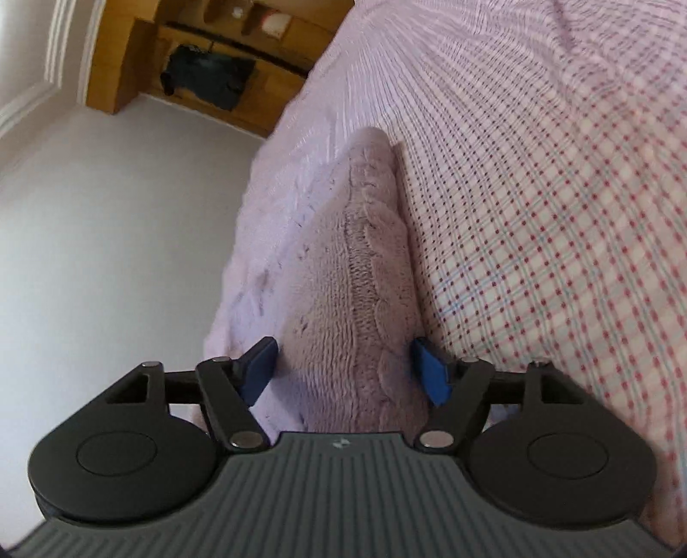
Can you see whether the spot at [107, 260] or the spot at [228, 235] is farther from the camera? The spot at [228, 235]
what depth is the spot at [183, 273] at 6.9ft
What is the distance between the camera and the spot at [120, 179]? 7.2ft
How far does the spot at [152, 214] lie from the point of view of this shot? 7.2ft
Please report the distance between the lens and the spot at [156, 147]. 8.3ft
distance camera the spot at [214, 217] 8.1ft
